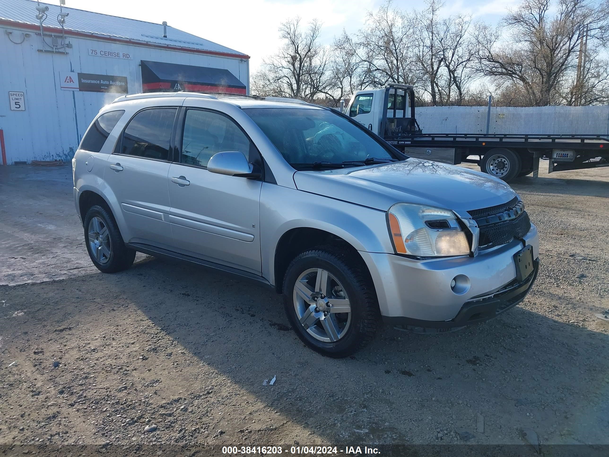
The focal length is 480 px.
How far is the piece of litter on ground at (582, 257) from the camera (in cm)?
565.6
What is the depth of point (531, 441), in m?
2.566
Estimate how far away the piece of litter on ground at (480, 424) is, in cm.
267.2
